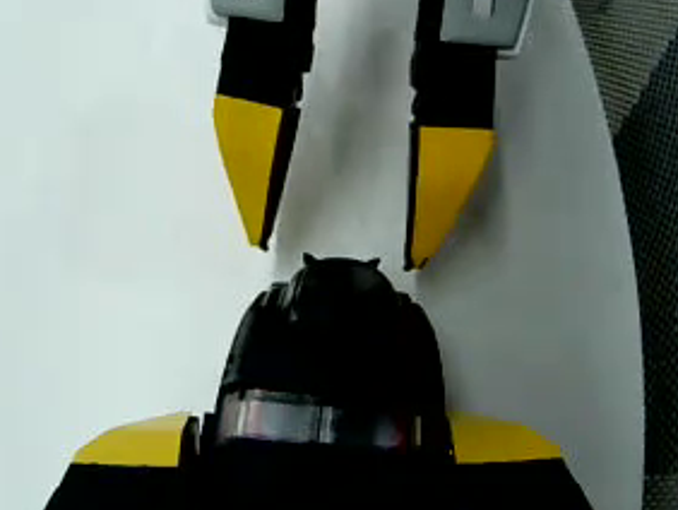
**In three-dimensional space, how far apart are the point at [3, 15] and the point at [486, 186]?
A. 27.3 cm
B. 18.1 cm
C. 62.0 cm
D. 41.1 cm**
A

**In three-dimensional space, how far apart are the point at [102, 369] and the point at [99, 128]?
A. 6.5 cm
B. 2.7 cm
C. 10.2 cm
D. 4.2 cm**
C

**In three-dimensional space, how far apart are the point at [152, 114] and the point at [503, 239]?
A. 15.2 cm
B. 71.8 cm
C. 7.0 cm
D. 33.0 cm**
A

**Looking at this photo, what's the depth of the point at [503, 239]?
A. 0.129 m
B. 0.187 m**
B

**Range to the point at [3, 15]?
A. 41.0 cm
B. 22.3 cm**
B

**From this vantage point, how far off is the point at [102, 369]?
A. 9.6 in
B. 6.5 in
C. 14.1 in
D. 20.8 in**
B

